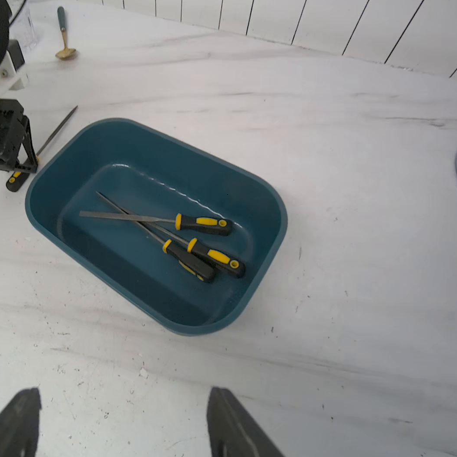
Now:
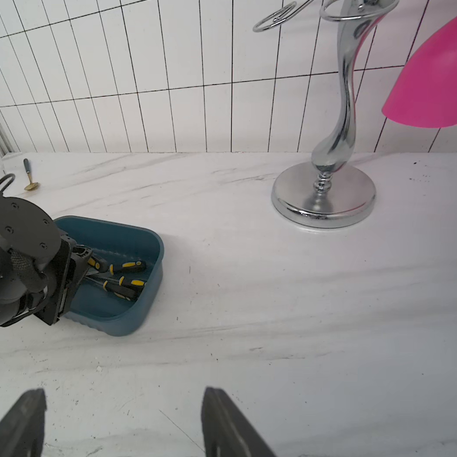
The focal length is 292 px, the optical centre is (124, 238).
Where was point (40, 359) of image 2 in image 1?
[60, 330]
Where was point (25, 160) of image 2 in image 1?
[60, 9]
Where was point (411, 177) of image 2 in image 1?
out of view
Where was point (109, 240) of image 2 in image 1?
[184, 174]
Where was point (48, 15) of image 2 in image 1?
out of view
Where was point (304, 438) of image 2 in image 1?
out of view
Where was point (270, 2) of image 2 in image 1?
out of view
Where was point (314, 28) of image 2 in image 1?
out of view
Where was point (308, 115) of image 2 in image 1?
out of view
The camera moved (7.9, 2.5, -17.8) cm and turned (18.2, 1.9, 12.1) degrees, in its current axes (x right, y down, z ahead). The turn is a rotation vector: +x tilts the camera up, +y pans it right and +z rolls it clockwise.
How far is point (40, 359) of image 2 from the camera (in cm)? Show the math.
Same point in image 1: (60, 330)
Lens distortion: small, but non-square pixels can throw off triangulation
Depth ~ 43.7 cm
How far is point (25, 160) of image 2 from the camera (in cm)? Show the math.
Same point in image 1: (60, 9)
Lens distortion: small, but non-square pixels can throw off triangulation
Depth ~ 88.4 cm
